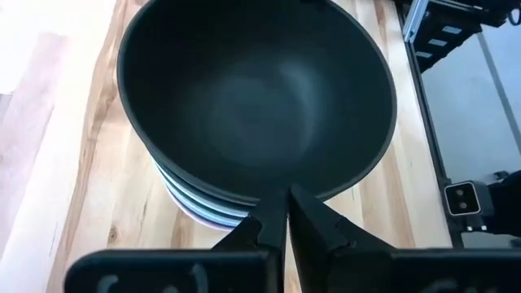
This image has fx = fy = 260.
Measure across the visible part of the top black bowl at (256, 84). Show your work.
Actual size: about 14.9 cm
Edges: (123, 102), (396, 102)
Size in pixels = 396 - 123 = 273 px
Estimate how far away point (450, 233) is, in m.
0.382
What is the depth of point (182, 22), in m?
0.169
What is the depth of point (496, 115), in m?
1.782
